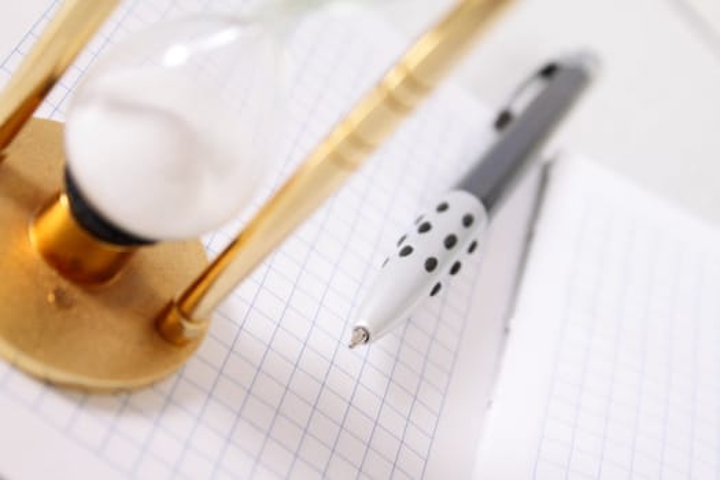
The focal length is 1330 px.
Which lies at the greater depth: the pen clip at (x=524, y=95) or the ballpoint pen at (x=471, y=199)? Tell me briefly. The pen clip, it's more distant.
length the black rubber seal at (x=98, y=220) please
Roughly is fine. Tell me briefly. Looks like 21 millimetres.
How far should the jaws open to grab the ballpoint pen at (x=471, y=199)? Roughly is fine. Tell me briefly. Maybe 13 millimetres.
